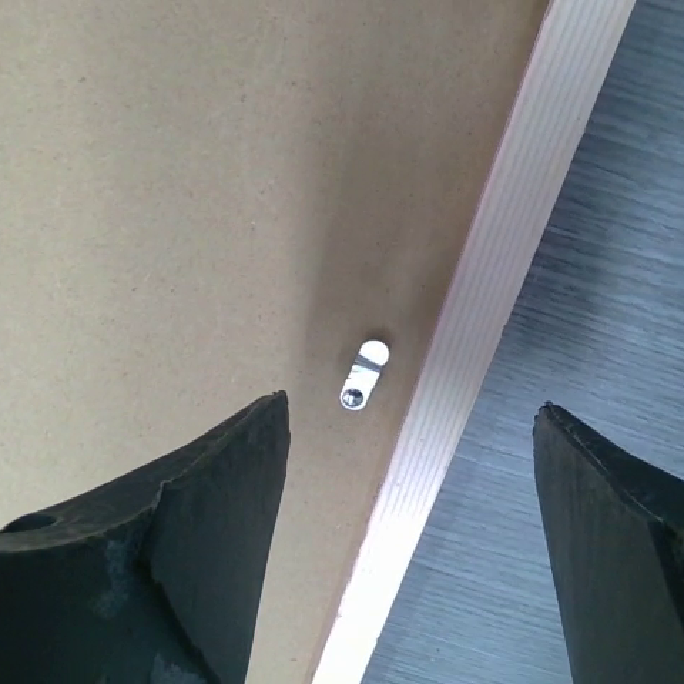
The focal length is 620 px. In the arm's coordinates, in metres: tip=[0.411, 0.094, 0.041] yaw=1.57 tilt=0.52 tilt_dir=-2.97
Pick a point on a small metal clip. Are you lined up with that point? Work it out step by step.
Small metal clip: pixel (375, 352)
Spot straight below the gripper: (412, 386)
Gap right in the picture ≈ -0.010 m
Gap up in the picture ≈ 0.007 m
Picture right, in the arm's axes = (cos(yaw), sin(yaw)) = (cos(1.57), sin(1.57)) = (0.001, 1.000)
Picture up, in the arm's axes = (-sin(yaw), cos(yaw)) = (-1.000, 0.001)
Move = gap right * picture right + gap up * picture up = -0.010 * (0.001, 1.000) + 0.007 * (-1.000, 0.001) = (-0.007, -0.010) m
New position = tip + move = (0.411, 0.094) + (-0.007, -0.010) = (0.404, 0.084) m
Distance to move = sqrt((-0.007)^2 + (-0.010)^2) = 0.012 m
Lined up (within 0.02 m)? 0.012 < 0.02, so yes
